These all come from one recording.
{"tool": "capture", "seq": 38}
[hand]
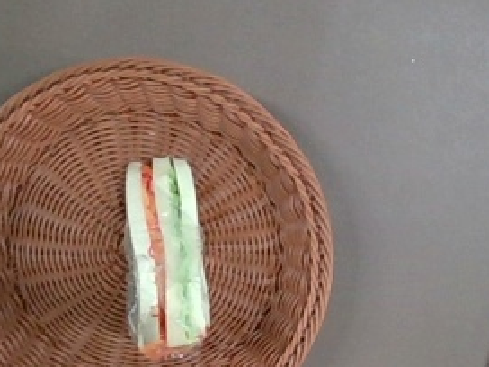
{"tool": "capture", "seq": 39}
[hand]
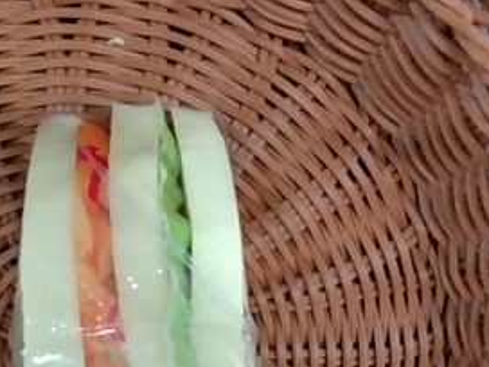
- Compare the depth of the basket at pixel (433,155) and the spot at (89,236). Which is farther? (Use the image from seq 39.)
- The basket at pixel (433,155).
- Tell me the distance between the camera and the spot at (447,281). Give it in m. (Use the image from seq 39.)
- 0.203 m.
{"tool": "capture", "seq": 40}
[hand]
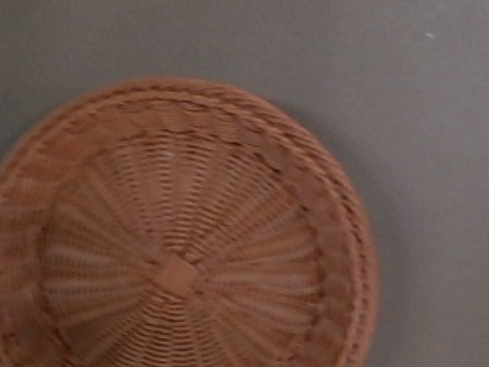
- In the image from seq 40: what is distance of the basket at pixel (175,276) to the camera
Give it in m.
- 0.537 m.
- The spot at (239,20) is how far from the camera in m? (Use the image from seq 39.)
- 0.200 m.
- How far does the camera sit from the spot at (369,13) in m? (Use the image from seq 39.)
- 0.172 m.
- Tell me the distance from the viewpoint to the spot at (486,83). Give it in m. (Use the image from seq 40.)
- 0.515 m.
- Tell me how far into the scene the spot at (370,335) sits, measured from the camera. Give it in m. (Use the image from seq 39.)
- 0.205 m.
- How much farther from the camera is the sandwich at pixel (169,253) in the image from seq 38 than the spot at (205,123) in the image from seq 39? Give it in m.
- 0.309 m.
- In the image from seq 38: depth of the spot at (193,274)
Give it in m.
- 0.479 m.
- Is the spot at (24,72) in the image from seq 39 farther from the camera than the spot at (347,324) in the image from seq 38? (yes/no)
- No.
